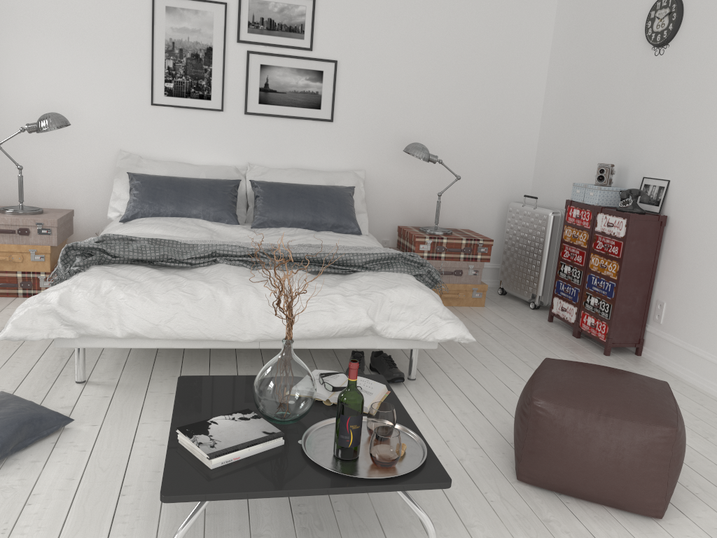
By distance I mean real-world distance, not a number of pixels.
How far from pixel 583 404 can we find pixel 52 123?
3723 millimetres

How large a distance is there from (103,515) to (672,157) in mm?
3708

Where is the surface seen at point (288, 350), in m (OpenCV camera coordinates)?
(-0.23, 0.27, 2.03)

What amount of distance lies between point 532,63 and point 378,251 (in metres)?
2.65

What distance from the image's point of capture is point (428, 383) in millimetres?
3339

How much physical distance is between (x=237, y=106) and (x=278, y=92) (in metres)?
0.35

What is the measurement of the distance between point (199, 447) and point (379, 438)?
0.52 m

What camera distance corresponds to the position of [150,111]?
481 centimetres

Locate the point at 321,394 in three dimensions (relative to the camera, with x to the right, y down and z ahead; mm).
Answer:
(-135, 453, 2238)

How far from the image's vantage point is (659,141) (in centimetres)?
404

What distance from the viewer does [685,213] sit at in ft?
12.5

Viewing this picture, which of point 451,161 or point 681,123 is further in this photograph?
point 451,161

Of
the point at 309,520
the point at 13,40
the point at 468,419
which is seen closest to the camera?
the point at 309,520

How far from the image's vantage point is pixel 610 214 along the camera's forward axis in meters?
4.05

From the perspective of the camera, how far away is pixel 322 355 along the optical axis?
11.9 ft

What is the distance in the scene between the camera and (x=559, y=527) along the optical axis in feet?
7.08

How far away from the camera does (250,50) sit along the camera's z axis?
4.87 metres

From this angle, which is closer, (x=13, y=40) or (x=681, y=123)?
(x=681, y=123)

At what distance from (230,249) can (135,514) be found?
168 cm

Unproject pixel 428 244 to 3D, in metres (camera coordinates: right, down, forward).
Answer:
(0.54, -0.19, 4.79)

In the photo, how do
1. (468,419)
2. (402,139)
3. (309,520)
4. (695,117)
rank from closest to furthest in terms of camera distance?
1. (309,520)
2. (468,419)
3. (695,117)
4. (402,139)

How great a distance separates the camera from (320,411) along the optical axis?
2177 mm
